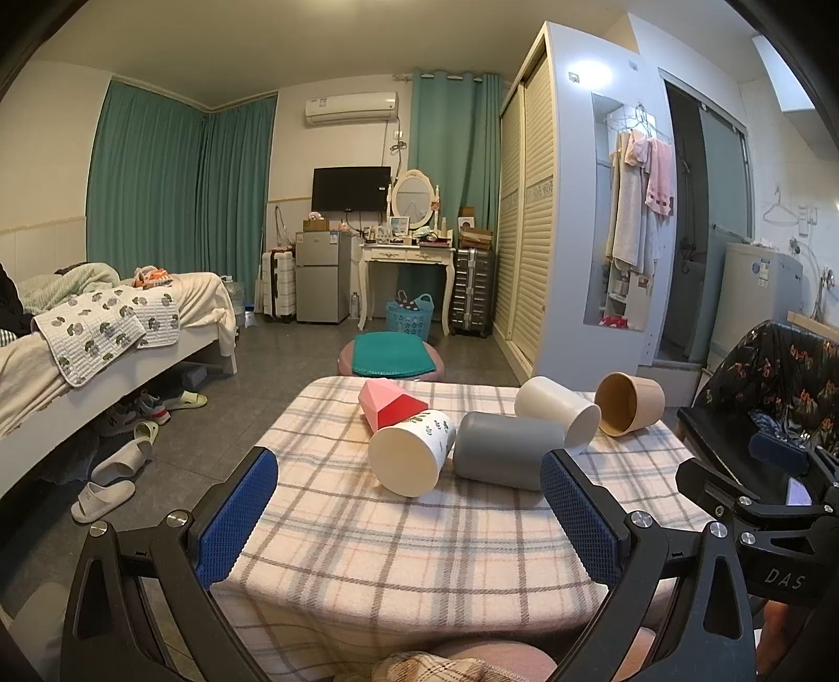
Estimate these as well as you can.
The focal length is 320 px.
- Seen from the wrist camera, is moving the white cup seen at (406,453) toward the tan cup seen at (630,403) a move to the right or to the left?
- right
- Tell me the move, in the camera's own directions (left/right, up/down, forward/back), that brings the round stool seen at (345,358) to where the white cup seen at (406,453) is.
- right 145 millimeters; down 84 millimeters; back 473 millimeters
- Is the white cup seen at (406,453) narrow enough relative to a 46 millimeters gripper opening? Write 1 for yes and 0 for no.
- 0
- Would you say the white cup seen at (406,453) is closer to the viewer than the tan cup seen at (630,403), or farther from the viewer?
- closer
